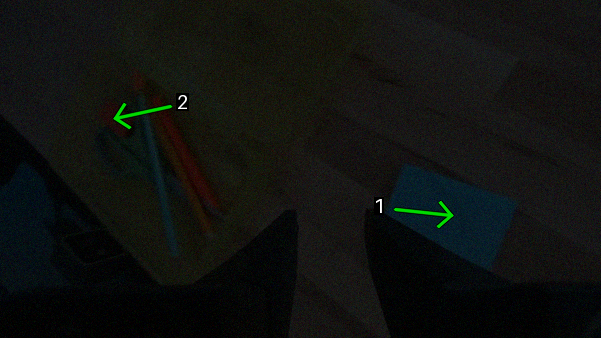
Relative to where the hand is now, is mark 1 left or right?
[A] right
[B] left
[A]
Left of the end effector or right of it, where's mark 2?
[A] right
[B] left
[B]
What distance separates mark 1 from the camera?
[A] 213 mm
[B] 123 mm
[A]
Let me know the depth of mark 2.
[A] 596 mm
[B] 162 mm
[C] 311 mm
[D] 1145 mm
[C]
